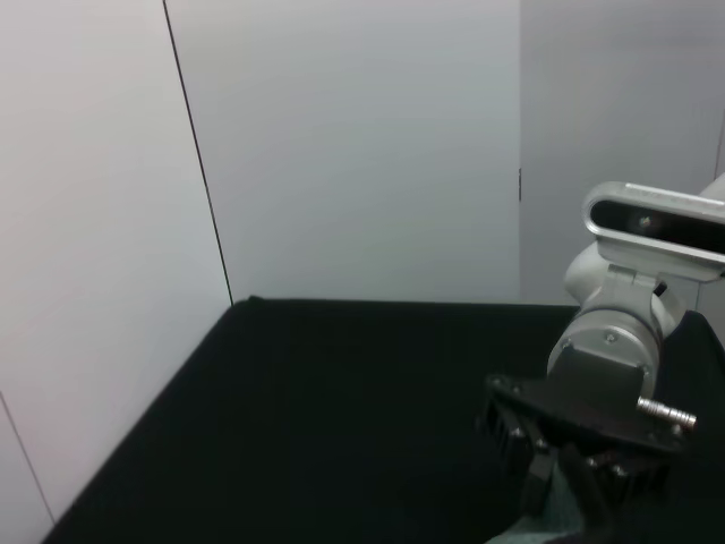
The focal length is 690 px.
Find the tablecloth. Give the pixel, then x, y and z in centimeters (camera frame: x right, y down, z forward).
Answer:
(340, 398), at (-1.5, 13.0, 72.7)

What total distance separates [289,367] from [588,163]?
1.351ft

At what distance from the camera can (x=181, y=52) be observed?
0.79 m

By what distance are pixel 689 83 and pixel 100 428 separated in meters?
0.70

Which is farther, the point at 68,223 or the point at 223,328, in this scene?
the point at 223,328

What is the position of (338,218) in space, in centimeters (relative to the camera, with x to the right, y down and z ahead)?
(-2.1, -7.1, 86.3)

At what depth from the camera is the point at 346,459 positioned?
645 millimetres

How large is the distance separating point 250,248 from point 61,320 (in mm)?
314

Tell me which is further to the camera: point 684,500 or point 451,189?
point 451,189

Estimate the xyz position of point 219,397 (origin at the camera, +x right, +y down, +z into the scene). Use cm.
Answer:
(-14.7, 13.2, 74.9)

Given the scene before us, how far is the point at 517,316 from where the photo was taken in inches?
33.12

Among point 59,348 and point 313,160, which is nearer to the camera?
point 59,348

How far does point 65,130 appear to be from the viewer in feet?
2.03

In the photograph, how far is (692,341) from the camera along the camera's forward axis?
2.510ft

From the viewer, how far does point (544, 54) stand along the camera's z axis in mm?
744

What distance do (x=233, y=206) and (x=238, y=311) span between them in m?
0.14

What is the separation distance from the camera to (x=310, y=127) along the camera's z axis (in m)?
0.81

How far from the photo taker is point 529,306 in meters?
0.85
